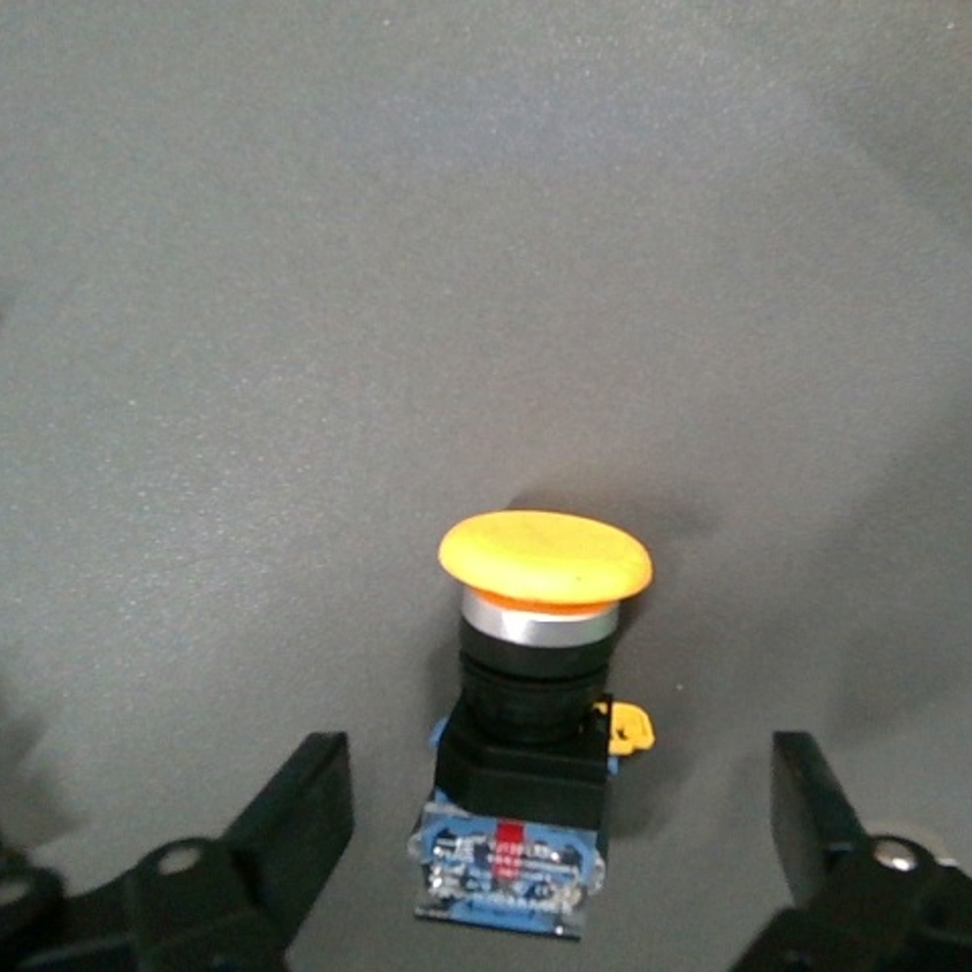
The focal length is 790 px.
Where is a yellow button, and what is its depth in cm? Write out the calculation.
Location: (517, 555)
Edges: (440, 551), (650, 565)
Span in pixels = sqrt((650 - 440)^2 + (565 - 551)^2) = 210 px
True span: about 3.8 cm
Depth = focal length * true span / span in pixels = 790 * 3.8 / 210 = 14.3 cm
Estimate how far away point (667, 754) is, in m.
0.17
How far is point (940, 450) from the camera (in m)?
0.16
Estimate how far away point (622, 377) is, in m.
0.16
